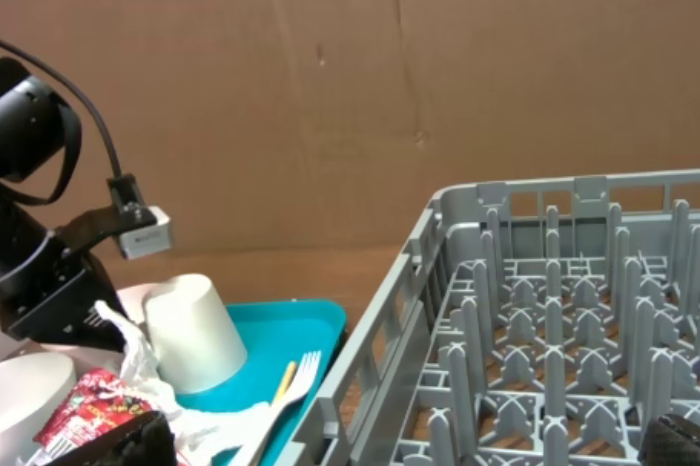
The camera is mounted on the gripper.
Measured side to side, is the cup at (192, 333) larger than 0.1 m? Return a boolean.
false
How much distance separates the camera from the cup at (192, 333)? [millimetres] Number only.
406
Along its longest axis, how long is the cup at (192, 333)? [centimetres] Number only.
9.7
